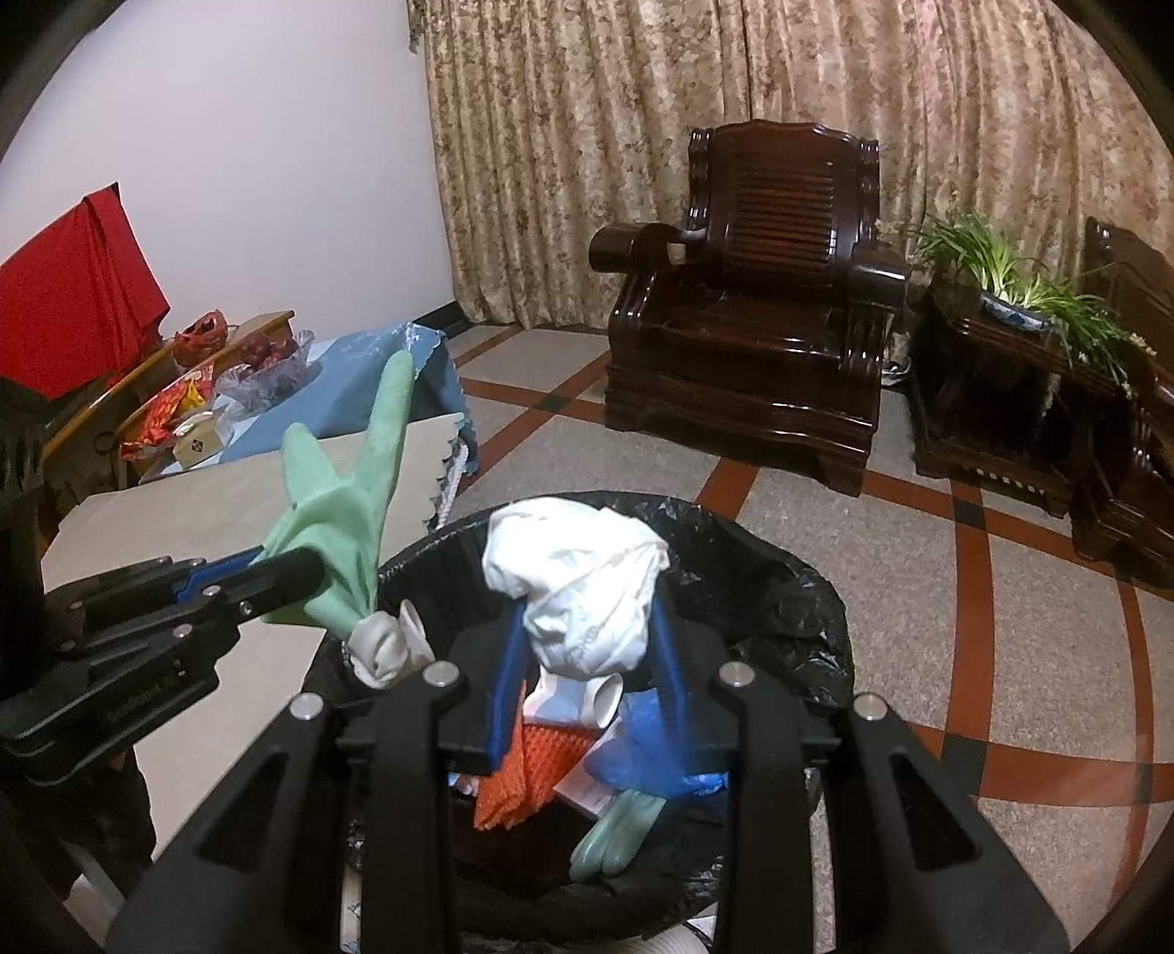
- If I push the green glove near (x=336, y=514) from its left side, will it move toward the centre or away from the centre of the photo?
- toward the centre
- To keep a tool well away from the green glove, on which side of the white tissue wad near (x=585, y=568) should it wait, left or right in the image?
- right
